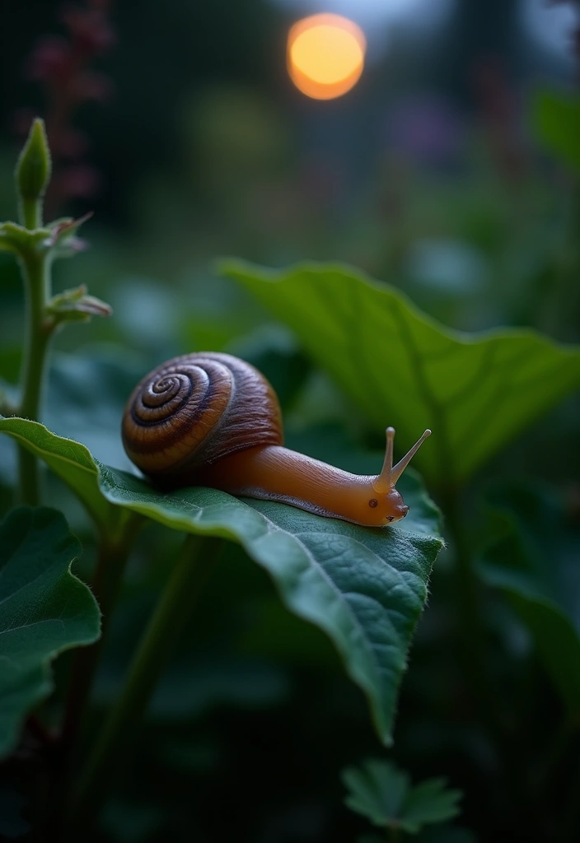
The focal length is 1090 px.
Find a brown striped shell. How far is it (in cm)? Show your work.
Pixel: (198, 416)
Opposite edges: (123, 443), (273, 388)
Size in pixels = √((273 − 123)² + (443 − 388)²) = 160 px
Physical size ≈ 3.0 cm
Depth = focal length × physical size ÷ size in pixels = 1090 × 3.0 ÷ 160 = 20.4 cm
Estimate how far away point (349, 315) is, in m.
0.241
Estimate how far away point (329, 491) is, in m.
0.202
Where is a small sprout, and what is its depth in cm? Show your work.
Pixel: (398, 797)
Opposite edges: (344, 783), (459, 812)
Size in pixels = √((459 − 344)² + (812 − 783)²) = 119 px
Physical size ≈ 2.2 cm
Depth = focal length × physical size ÷ size in pixels = 1090 × 2.2 ÷ 119 = 20.2 cm
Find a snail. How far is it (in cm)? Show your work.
Pixel: (244, 443)
Opposite edges: (130, 397), (408, 511)
Size in pixels = √((408 − 130)² + (511 − 397)²) = 300 px
Physical size ≈ 5.7 cm
Depth = focal length × physical size ÷ size in pixels = 1090 × 5.7 ÷ 300 = 20.7 cm
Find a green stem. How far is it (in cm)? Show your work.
Pixel: (145, 674)
Opposite edges: (74, 826), (206, 540)
Size in pixels = √((206 − 74)² + (826 − 540)²) = 315 px
Physical size ≈ 5.8 cm
Depth = focal length × physical size ÷ size in pixels = 1090 × 5.8 ÷ 315 = 20.1 cm
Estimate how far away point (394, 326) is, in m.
0.234
